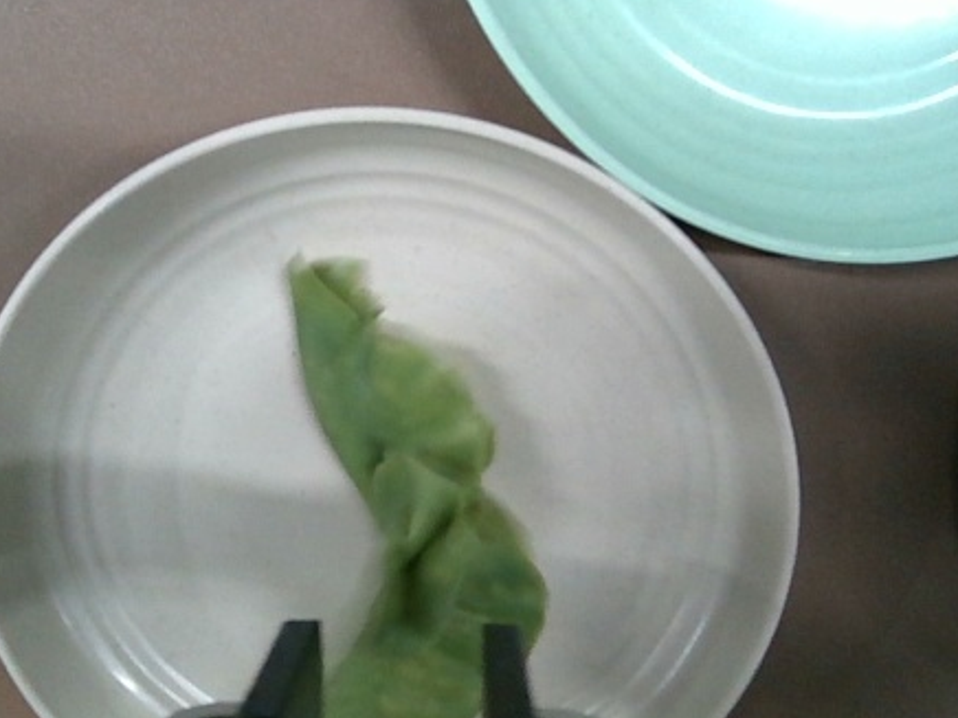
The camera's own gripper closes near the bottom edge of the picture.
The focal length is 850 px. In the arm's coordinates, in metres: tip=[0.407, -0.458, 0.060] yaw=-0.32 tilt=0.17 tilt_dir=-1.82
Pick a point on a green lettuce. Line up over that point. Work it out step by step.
Green lettuce: at (414, 499)
Where the gripper would land: (409, 569)
Offset right in the picture ≈ 0.002 m
Offset up in the picture ≈ 0.020 m
Picture right, in the arm's axes = (cos(yaw), sin(yaw)) = (cos(-0.32), sin(-0.32)) = (0.949, -0.315)
Picture up, in the arm's axes = (-sin(yaw), cos(yaw)) = (0.315, 0.949)
Move = offset right × picture right + offset up × picture up = 0.002 × (0.949, -0.315) + 0.020 × (0.315, 0.949) = (0.008, 0.018) m
New position = tip + move = (0.407, -0.458) + (0.008, 0.018) = (0.415, -0.440) m
Length of the move = √(0.008² + 0.018²) = 0.01970 m
Lined up before the move (within 0.02 m)? 0.01970 < 0.02, so yes
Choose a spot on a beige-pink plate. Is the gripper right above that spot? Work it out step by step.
Beige-pink plate: at (115, 499)
Where the gripper would land: (409, 569)
Offset right in the picture ≈ -0.075 m
Offset up in the picture ≈ 0.018 m
Picture right, in the arm's axes = (cos(yaw), sin(yaw)) = (cos(-0.32), sin(-0.32)) = (0.949, -0.315)
Picture up, in the arm's axes = (-sin(yaw), cos(yaw)) = (0.315, 0.949)
Move = offset right × picture right + offset up × picture up = -0.075 × (0.949, -0.315) + 0.018 × (0.315, 0.949) = (-0.066, 0.041) m
New position = tip + move = (0.407, -0.458) + (-0.066, 0.041) = (0.341, -0.417) m
Length of the move = √((-0.066)² + 0.041²) = 0.078 m
Lined up (within 0.02 m)? 0.078 ≥ 0.02, so no
